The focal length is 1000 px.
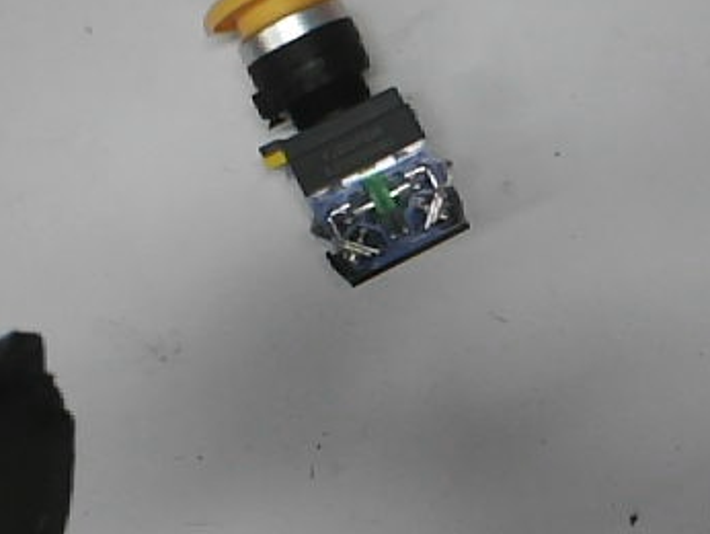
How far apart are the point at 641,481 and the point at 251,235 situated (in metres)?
0.12

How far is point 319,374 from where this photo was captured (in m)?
0.27

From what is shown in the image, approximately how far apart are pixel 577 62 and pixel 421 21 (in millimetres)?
44

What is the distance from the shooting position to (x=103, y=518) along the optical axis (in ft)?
0.86

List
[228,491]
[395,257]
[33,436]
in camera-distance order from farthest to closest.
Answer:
1. [228,491]
2. [395,257]
3. [33,436]

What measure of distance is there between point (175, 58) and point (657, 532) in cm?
17.7

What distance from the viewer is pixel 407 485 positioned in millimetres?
265

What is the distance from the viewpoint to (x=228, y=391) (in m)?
0.26

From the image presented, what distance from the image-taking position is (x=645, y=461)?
0.27 metres

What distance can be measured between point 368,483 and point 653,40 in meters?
0.14

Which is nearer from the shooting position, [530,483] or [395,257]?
[395,257]

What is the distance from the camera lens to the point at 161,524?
263 millimetres

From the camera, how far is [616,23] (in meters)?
0.27

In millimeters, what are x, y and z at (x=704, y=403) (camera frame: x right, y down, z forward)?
(93, 36, 266)

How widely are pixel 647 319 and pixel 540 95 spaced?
2.61 inches

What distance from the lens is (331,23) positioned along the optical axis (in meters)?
0.24

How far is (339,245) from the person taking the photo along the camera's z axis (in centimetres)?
24.0

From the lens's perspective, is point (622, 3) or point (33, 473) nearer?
point (33, 473)

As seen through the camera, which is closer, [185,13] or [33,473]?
[33,473]

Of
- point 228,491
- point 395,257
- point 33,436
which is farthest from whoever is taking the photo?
point 228,491

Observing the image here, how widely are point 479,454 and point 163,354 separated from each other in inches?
3.37

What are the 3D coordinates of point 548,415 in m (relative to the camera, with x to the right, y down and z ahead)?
(0.051, 0.039, 0.265)

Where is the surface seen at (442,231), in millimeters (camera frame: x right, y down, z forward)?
(21, -9, 239)
